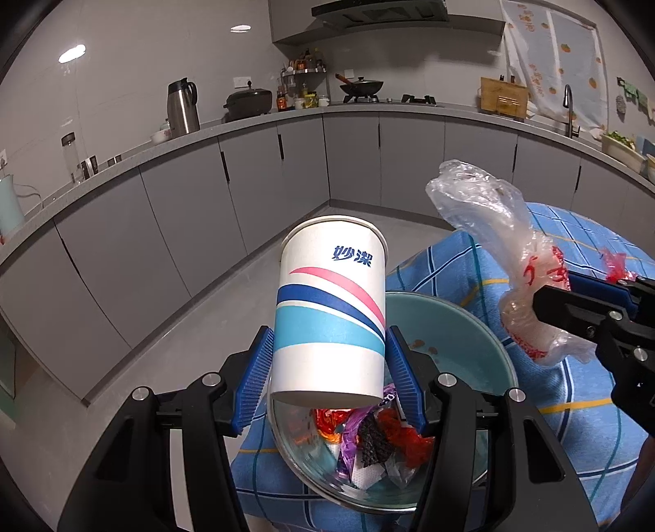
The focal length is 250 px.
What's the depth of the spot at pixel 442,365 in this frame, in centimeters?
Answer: about 28.1 cm
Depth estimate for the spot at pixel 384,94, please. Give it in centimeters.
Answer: about 164.2 cm
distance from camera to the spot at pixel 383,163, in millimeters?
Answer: about 1498 mm
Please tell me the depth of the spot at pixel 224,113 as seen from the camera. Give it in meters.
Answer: about 1.442 m
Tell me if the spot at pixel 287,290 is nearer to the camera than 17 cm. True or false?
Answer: true
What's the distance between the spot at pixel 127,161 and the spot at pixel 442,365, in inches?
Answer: about 41.4 in
